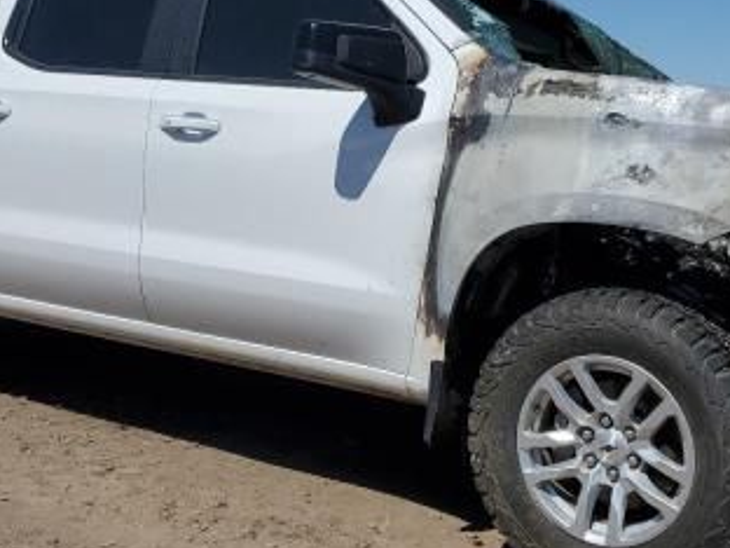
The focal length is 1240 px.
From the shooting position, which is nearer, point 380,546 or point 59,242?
point 380,546

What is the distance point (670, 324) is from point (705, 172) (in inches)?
17.1

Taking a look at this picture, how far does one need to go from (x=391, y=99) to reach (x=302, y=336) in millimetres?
852

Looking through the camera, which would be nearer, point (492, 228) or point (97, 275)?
point (492, 228)

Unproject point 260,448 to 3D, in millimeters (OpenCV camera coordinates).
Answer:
(-422, 707, 5035)

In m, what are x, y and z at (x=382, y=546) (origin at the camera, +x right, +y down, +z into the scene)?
(0.06, 0.89, 4.05)

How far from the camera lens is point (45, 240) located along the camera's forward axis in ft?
15.9

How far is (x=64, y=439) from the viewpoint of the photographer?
4.99 m

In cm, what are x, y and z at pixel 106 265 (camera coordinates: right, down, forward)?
(-97, -3, 465)

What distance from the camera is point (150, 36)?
471 centimetres

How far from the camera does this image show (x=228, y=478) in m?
4.61

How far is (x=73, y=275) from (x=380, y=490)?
1433 millimetres

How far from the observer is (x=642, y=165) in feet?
11.6

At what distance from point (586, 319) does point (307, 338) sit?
101cm

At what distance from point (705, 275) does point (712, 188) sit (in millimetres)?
367

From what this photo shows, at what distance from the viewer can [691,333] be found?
136 inches

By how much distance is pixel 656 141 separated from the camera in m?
3.52

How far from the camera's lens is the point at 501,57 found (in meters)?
4.07

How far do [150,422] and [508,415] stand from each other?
2104mm

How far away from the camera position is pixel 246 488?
4508mm

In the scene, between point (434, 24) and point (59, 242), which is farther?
point (59, 242)
